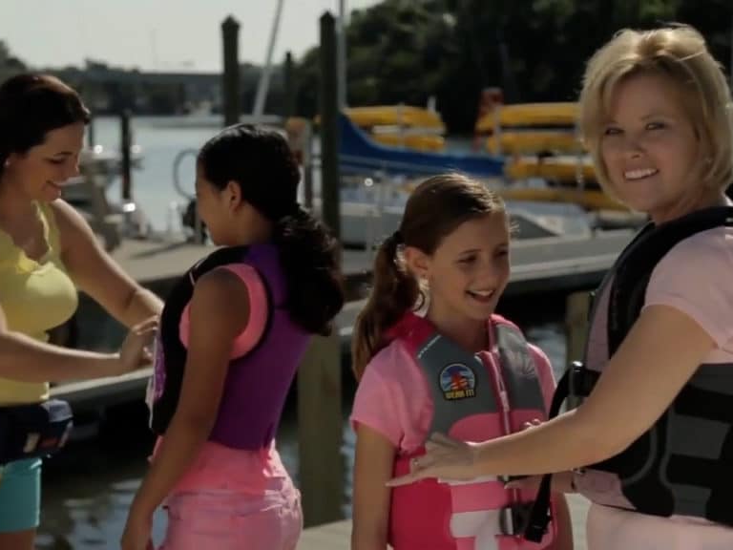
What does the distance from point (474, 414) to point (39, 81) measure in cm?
121

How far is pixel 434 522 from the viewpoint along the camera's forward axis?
2535mm

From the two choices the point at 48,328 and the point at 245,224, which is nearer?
the point at 245,224

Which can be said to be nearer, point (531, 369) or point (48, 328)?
point (531, 369)

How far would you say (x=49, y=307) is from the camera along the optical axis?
313cm

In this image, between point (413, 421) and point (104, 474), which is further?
point (104, 474)

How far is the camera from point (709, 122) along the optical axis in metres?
2.01

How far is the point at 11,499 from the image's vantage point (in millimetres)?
3133

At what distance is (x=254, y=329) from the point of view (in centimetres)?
268

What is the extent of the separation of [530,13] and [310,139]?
47.0 m

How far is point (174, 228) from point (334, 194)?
19.0ft

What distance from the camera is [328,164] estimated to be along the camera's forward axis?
15.6 m

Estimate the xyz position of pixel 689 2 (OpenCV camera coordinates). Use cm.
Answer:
(1341, -1131, 5944)

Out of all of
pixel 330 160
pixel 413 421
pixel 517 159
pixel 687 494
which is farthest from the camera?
pixel 517 159

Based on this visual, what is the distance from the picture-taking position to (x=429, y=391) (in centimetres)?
250

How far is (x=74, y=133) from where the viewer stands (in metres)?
3.07

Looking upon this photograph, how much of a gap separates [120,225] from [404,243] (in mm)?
13577

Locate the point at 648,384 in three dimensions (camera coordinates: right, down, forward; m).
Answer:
(0.37, 0.14, 1.89)

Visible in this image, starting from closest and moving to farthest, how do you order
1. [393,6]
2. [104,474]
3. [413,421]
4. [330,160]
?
[413,421]
[104,474]
[330,160]
[393,6]

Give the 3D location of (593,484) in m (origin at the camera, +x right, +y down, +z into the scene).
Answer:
(0.33, 0.31, 2.11)

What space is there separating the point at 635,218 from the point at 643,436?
63.9 ft

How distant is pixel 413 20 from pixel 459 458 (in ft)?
240

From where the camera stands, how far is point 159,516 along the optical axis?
23.6 ft
